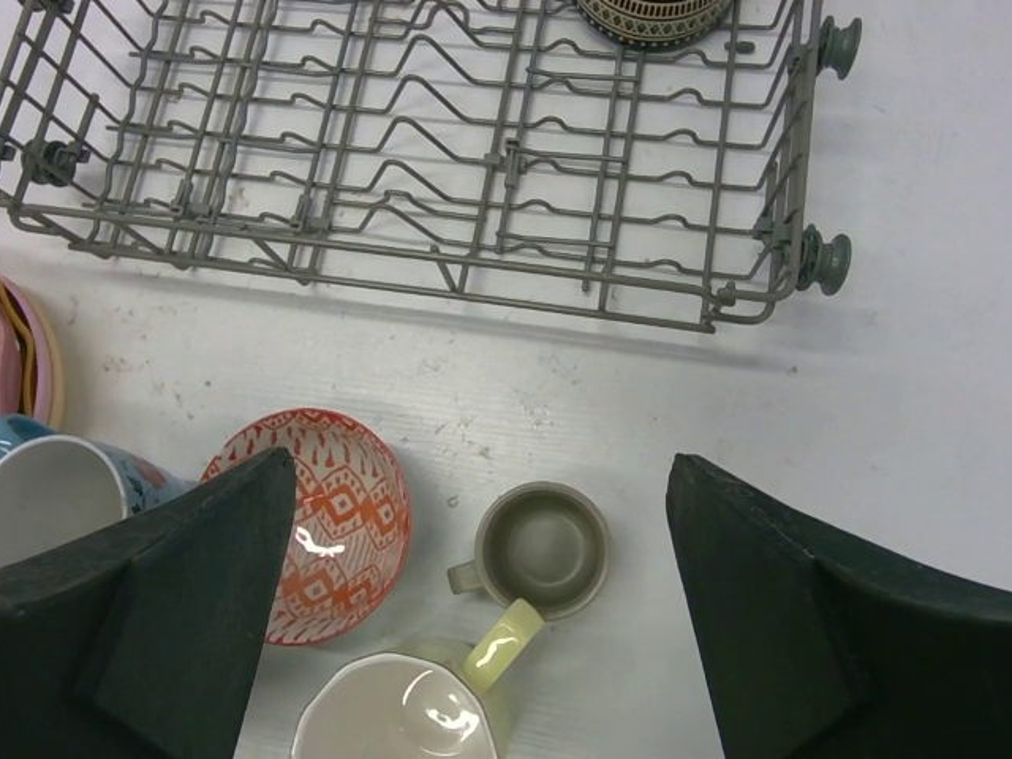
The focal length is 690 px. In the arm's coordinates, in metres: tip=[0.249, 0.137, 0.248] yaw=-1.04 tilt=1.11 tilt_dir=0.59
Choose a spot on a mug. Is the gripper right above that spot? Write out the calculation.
Mug: pixel (62, 486)
Going straight down, the gripper lands at: (534, 508)
Gap right in the image ≈ -0.237 m
Gap up in the image ≈ 0.011 m
Image right, in the arm's axes = (cos(yaw), sin(yaw)) = (cos(-1.04), sin(-1.04)) = (0.506, -0.862)
Image up, in the arm's axes = (-sin(yaw), cos(yaw)) = (0.862, 0.506)
Move = gap right · image right + gap up · image up = -0.237 · (0.506, -0.862) + 0.011 · (0.862, 0.506) = (-0.110, 0.210) m
Target = tip + move = (0.249, 0.137) + (-0.110, 0.210) = (0.139, 0.347) m
Length of the move = √((-0.110)² + 0.210²) = 0.237 m
Lined up (within 0.02 m)? 0.237 ≥ 0.02, so no
